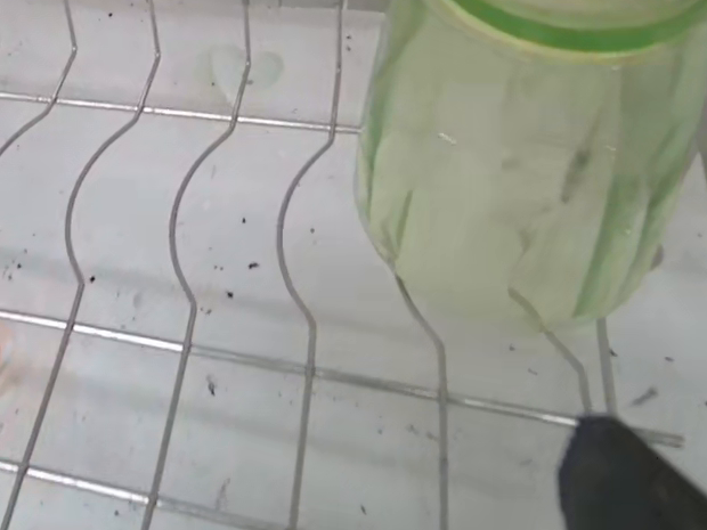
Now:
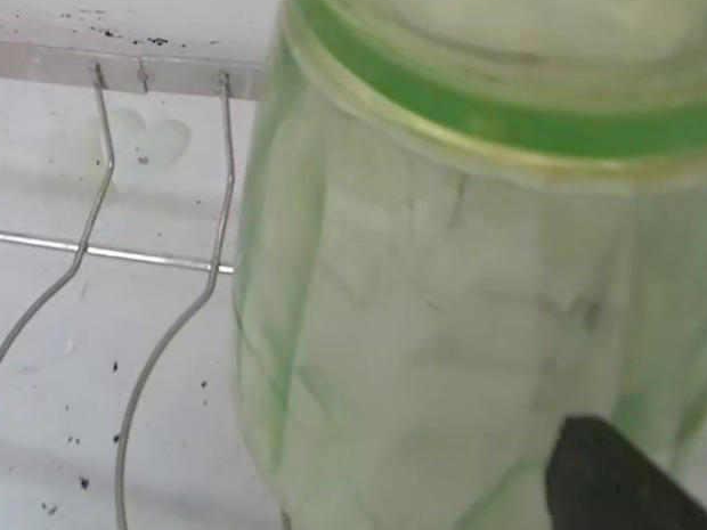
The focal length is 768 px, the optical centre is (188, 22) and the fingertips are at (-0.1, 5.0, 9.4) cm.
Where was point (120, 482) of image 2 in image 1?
[281, 259]
